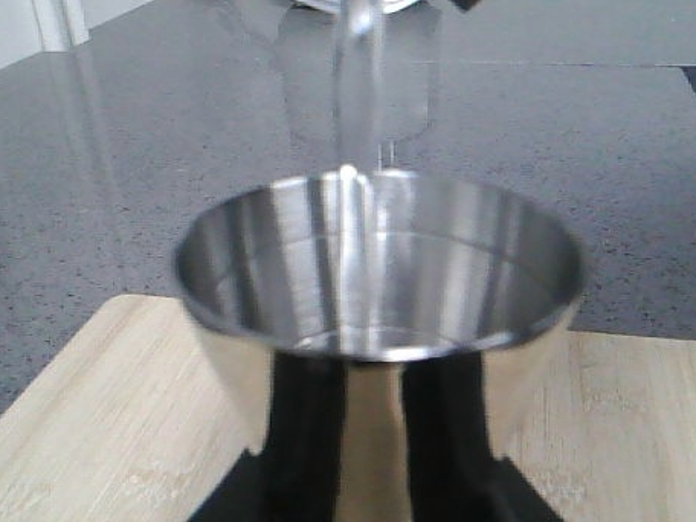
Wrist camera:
distance from camera to pixel column 362, row 325? The camera is 110 millimeters from pixel column 362, row 325.
Estimate how far from the lens pixel column 83, row 55 is. Depth: 774 millimeters.
Where along the depth axis is pixel column 420, row 103, counting from the camera? Somewhere near 609 millimeters.
Give an estimate of the distance between pixel column 22, row 145 and pixel column 362, row 325. Looks like 512 millimeters.
